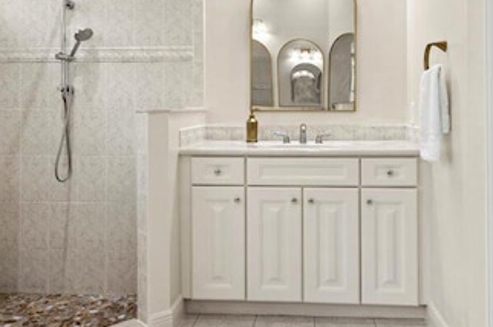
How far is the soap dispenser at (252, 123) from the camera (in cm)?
272.7
